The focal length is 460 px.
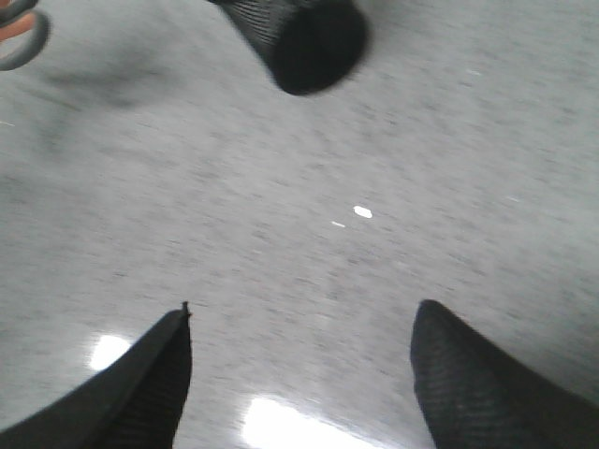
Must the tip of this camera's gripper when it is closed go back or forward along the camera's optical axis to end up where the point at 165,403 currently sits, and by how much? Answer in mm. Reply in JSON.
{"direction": "back", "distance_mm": 24}

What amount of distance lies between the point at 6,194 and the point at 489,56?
1.432ft

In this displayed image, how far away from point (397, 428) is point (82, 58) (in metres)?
0.452

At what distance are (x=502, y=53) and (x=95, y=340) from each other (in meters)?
0.335

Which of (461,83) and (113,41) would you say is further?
(113,41)

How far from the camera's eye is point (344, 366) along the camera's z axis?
0.833 feet

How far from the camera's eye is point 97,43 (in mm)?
472

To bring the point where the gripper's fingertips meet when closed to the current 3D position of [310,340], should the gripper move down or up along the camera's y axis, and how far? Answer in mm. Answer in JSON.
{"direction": "down", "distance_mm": 42}

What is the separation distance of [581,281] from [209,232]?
227mm

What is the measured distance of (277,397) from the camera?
0.861 ft

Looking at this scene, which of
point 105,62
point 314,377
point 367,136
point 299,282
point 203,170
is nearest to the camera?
point 314,377

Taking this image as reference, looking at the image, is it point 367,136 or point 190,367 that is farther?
point 367,136

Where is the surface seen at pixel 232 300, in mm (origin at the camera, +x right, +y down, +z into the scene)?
(-46, 56, 298)

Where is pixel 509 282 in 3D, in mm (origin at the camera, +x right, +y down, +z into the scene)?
(106, 34, 236)

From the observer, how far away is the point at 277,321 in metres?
0.279

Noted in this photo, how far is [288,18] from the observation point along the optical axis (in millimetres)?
280

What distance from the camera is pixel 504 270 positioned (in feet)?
0.784

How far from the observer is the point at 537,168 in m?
0.251

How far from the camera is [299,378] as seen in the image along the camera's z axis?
261 mm

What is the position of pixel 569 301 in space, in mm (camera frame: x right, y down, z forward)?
(128, 42, 222)

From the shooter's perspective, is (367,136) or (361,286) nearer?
(361,286)

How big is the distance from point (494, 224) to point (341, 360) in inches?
4.43

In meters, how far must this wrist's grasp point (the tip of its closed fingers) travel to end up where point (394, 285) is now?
0.151

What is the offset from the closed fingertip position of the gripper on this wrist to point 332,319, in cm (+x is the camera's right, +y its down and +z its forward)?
(1.7, 2.9, 14.9)

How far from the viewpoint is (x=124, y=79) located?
43.2 cm

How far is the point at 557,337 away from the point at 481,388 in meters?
0.171

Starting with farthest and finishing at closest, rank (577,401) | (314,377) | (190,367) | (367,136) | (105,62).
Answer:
(105,62), (367,136), (314,377), (190,367), (577,401)
